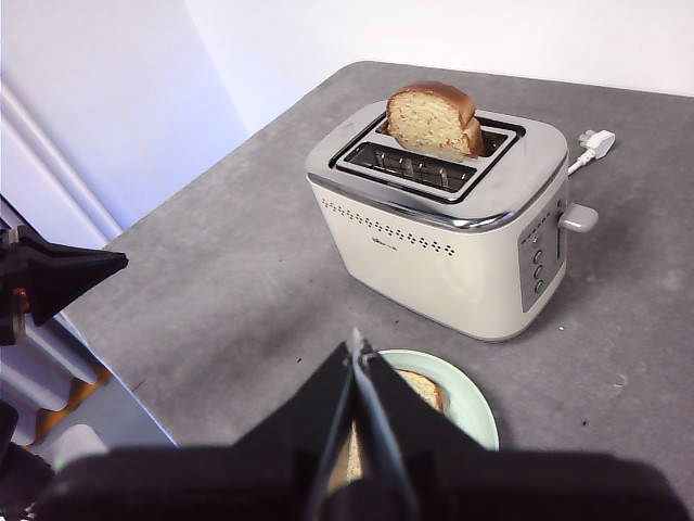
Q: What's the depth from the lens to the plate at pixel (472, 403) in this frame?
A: 47.2 cm
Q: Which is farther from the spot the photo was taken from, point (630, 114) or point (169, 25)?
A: point (169, 25)
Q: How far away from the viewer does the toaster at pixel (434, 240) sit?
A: 42.3 cm
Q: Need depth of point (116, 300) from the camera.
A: 74.4 cm
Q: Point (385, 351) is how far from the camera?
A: 54.5 cm
